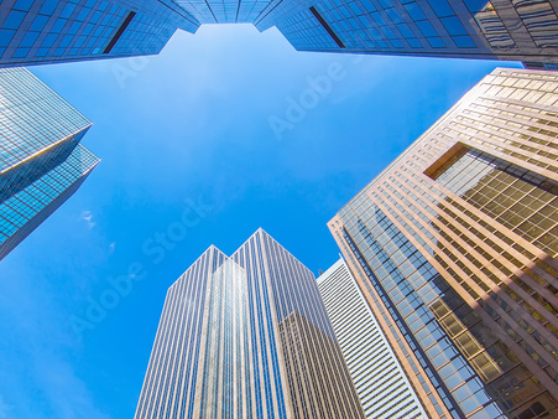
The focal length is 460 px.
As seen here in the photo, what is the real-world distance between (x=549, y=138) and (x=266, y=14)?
1627 inches

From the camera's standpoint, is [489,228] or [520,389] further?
[489,228]

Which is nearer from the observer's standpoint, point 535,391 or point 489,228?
point 535,391

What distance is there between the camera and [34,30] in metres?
29.7

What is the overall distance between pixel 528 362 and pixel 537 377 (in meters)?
1.59

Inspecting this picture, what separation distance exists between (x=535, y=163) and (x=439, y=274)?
20278mm

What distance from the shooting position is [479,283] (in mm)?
48574

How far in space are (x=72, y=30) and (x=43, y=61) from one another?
13.1 ft

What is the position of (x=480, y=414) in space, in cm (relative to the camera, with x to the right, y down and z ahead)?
(1680, 1755, 3723)

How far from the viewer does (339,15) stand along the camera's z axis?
134 feet

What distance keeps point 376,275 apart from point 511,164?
77.3 feet

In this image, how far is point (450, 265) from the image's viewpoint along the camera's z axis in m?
54.6

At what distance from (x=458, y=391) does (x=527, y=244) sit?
18476 mm

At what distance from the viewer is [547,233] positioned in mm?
50051

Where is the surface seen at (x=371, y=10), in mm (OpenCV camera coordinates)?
(6521, -13799, 35521)

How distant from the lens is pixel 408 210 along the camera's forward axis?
7625 cm

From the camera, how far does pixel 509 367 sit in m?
38.6

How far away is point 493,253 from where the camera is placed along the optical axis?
52005 millimetres

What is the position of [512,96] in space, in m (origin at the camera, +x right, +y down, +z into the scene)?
(40.52, -18.52, 85.47)

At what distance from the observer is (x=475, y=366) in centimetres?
4077
